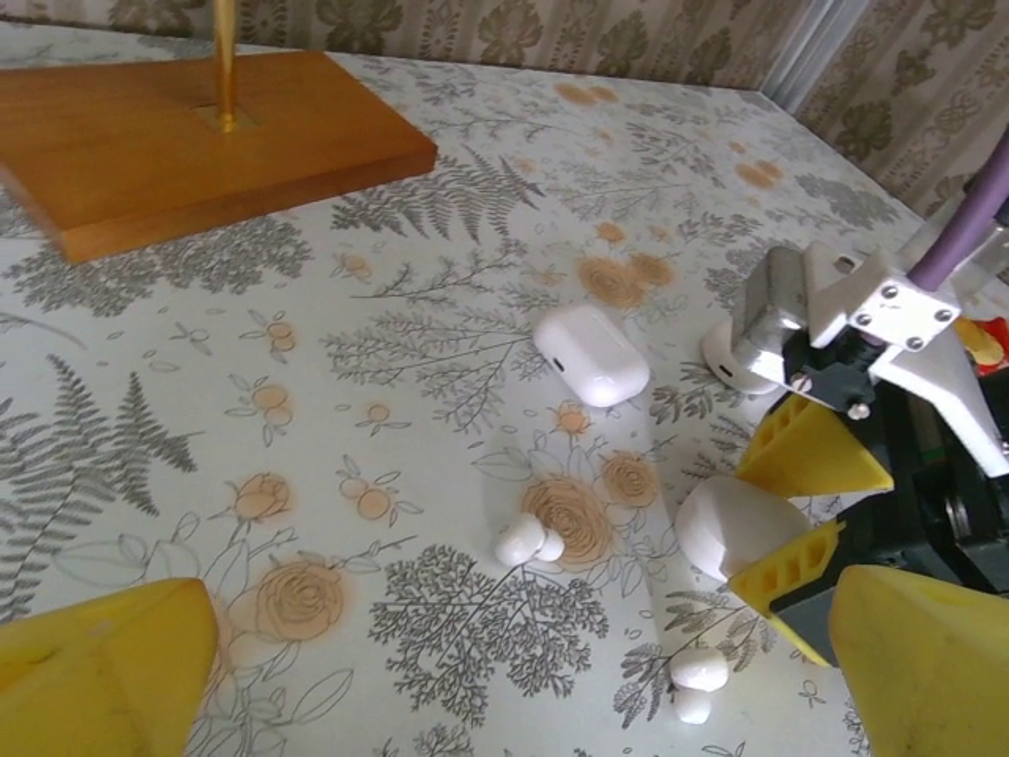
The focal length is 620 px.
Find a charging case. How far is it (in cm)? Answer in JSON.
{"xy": [576, 338], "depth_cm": 29.7}
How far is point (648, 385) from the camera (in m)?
0.324
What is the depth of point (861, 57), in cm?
71.5
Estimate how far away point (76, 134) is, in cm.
28.0
